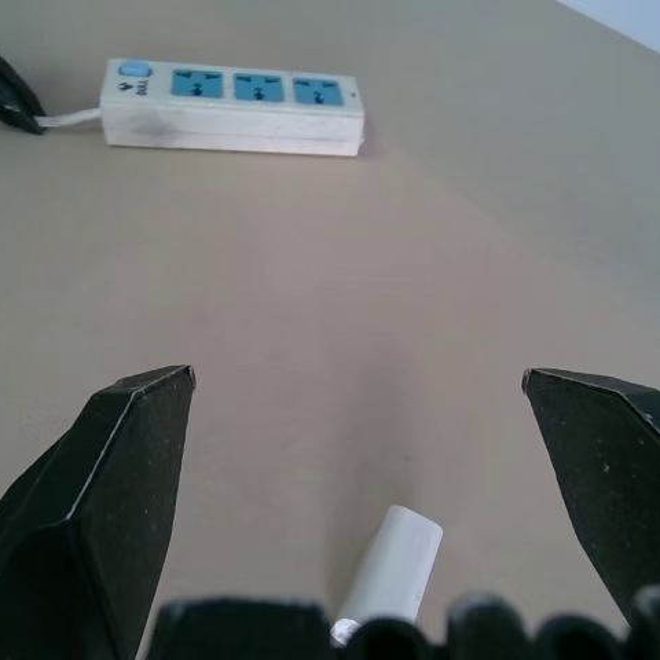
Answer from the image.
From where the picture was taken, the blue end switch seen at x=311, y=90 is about 15.4 in away.
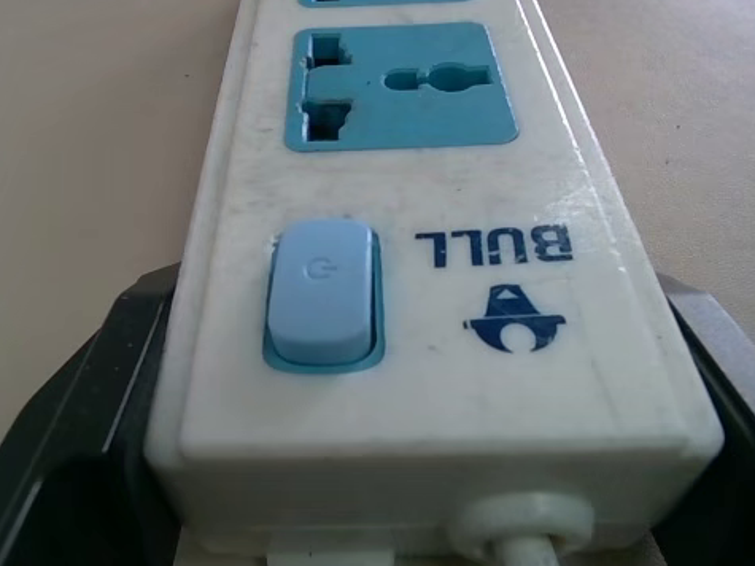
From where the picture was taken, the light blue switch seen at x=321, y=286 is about 2.6 in away.
